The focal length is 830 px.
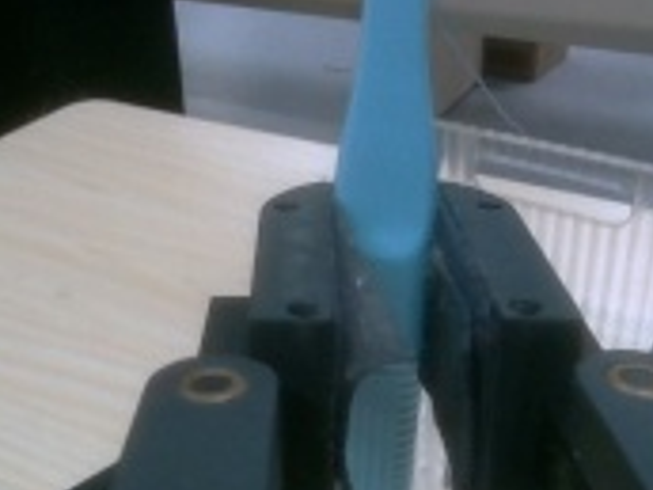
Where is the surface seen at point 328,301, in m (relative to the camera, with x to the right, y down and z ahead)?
(0.000, 0.005, 0.078)

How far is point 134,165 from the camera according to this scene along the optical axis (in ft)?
1.74

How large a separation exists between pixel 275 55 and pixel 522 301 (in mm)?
2550

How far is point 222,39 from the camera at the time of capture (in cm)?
271.8

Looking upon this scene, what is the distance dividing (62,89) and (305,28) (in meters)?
1.45

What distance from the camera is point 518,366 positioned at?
2.99 inches

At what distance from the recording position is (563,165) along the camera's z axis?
26.2 centimetres

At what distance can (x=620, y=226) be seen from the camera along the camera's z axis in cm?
26.0

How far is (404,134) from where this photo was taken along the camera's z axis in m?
0.09

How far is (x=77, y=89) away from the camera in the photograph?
1.46m

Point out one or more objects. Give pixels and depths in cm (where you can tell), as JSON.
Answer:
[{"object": "toothbrush", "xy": [389, 123], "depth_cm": 8.8}, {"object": "clear plastic bin", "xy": [620, 229]}]

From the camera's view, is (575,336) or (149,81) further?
(149,81)

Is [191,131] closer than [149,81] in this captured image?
Yes

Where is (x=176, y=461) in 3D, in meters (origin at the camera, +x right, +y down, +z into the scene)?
(-0.011, 0.016, 0.061)

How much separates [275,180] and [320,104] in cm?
174.7

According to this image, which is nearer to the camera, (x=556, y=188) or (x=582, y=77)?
(x=556, y=188)

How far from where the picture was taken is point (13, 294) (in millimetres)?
411

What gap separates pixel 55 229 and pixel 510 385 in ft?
1.39
